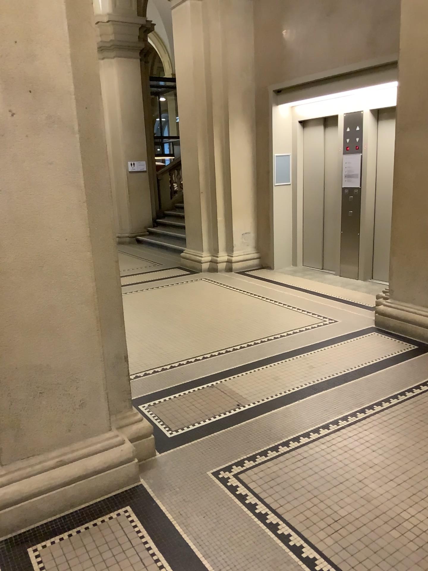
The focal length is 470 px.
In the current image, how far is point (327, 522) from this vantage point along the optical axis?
7.02 feet

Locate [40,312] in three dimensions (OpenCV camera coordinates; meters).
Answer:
(-0.79, 0.15, 2.18)

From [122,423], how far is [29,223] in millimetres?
1235

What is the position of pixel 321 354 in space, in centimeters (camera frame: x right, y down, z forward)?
(92, 64, 402)

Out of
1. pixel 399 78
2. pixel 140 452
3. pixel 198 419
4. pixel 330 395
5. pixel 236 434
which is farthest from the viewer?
pixel 399 78

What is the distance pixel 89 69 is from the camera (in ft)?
7.46

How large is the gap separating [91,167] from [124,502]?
1650 millimetres

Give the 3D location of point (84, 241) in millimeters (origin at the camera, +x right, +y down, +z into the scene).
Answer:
(-614, -183, 2268)

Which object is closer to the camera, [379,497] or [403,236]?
[379,497]

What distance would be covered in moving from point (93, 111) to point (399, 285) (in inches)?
128

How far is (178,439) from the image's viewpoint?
284 cm

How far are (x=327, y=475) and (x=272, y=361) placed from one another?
60.4 inches

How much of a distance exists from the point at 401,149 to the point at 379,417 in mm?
2479

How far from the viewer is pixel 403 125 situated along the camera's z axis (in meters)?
4.19

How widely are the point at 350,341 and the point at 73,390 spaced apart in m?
2.74

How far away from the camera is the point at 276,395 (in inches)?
133

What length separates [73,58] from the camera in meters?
2.20

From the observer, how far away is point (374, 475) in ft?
8.02

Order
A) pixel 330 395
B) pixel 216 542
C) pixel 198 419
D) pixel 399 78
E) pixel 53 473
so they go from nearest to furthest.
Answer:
pixel 216 542 < pixel 53 473 < pixel 198 419 < pixel 330 395 < pixel 399 78

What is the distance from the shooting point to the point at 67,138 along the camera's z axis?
2156 mm

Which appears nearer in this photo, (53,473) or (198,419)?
(53,473)

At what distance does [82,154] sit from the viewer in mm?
2266
